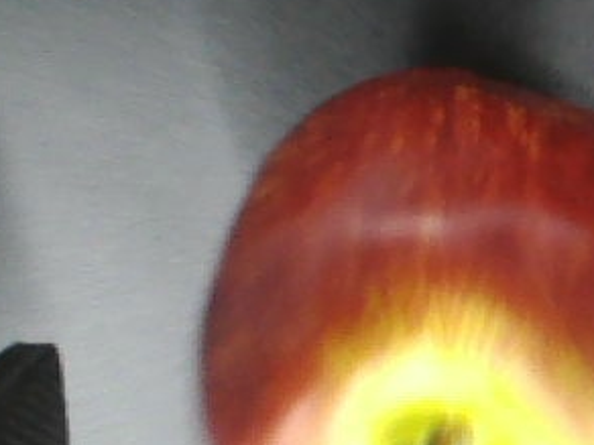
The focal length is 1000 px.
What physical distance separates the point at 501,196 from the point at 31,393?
0.179 feet

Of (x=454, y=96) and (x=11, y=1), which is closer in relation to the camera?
(x=454, y=96)

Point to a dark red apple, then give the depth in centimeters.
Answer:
(481, 318), 10.1 centimeters

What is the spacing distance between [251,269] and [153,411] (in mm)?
105

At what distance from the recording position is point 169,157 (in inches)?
7.43

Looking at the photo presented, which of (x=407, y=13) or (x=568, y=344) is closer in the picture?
(x=568, y=344)

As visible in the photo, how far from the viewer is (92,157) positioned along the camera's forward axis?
7.54 inches

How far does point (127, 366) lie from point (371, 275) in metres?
0.115

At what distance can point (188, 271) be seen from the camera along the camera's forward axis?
199 mm

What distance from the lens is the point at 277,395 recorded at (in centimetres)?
11.2

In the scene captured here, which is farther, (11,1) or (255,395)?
(11,1)

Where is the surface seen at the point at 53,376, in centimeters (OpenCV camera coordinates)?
(-2.7, 1.8, 12.2)

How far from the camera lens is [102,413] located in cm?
21.7

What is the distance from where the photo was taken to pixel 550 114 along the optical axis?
113 millimetres

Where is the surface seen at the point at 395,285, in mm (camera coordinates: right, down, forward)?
(10, 7, 105)

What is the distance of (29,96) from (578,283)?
120 millimetres

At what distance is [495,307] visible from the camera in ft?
0.331

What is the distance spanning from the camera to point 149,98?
0.185m
